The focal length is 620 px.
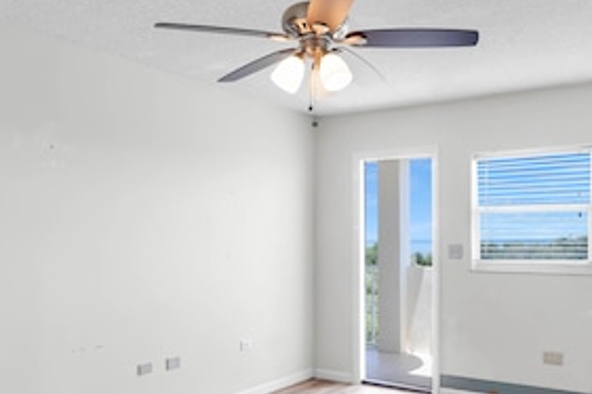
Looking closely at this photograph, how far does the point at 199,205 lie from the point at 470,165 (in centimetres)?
232

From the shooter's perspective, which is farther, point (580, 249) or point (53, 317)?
point (580, 249)

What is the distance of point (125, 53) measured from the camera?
13.5 feet

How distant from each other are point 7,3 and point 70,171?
1.02 metres

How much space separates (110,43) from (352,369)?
11.9ft

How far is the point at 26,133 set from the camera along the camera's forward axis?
3610 mm

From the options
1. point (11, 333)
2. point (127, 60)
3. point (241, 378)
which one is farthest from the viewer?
point (241, 378)

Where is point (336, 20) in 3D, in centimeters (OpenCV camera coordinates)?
(17, -72, 257)

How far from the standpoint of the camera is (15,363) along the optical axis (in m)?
3.46

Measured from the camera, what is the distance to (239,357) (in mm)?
5083

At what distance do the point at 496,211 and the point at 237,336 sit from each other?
2.43 metres

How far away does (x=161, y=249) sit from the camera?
4.43 metres

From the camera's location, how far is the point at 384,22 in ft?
11.3

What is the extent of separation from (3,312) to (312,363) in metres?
3.30

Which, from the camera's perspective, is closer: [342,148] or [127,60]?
[127,60]

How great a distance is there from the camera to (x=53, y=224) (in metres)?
3.72

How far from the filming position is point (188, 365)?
15.0ft

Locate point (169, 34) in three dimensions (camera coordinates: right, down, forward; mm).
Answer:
(-743, -945, 3716)

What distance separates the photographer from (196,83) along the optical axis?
4.80m

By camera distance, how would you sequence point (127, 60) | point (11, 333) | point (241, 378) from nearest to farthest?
point (11, 333) → point (127, 60) → point (241, 378)

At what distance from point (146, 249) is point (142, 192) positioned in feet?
1.30

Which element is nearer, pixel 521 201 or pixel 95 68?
pixel 95 68

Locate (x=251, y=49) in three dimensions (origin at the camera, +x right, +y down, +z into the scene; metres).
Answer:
(-0.28, -0.93, 4.01)
